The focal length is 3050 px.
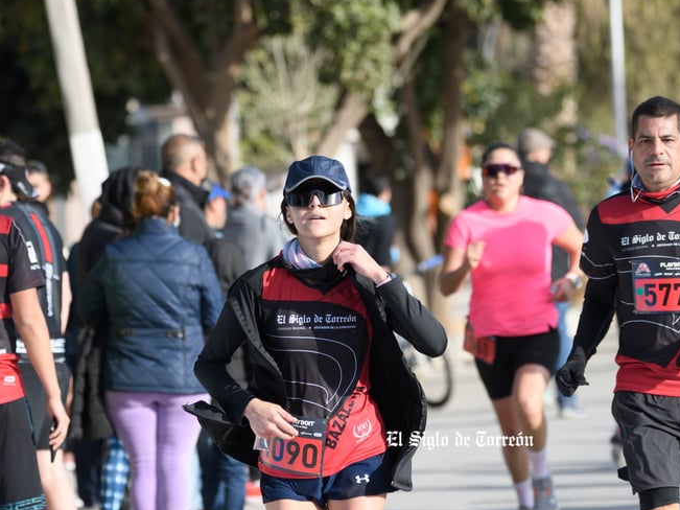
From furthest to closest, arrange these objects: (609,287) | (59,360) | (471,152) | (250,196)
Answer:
(471,152) → (250,196) → (59,360) → (609,287)

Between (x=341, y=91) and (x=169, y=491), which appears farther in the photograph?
(x=341, y=91)

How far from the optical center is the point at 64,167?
43196 millimetres

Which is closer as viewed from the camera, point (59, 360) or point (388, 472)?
point (388, 472)

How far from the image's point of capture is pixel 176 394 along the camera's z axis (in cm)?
1425

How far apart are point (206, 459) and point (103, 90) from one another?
23232mm

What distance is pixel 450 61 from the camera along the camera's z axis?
39760 mm

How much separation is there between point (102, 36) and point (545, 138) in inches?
521

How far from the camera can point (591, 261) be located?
38.0ft

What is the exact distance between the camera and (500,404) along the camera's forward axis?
54.6 ft

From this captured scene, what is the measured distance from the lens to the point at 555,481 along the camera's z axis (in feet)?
64.7

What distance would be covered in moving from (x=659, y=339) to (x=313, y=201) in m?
1.88

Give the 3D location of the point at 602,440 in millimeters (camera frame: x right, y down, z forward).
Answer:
(1956, 1384, 22751)

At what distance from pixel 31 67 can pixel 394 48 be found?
4.28 metres

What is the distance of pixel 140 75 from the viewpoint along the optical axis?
37052 mm

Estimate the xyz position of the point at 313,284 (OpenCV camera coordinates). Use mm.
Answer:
(-85, 97, 9892)

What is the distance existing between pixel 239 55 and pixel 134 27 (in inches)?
90.3

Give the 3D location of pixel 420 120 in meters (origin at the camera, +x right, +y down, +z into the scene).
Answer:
(1.10, -1.83, 41.55)

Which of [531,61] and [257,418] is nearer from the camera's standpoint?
[257,418]

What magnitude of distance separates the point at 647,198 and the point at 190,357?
3632mm

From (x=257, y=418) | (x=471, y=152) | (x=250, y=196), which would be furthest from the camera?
(x=471, y=152)

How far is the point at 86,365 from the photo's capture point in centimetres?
1470

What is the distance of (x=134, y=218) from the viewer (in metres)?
14.5
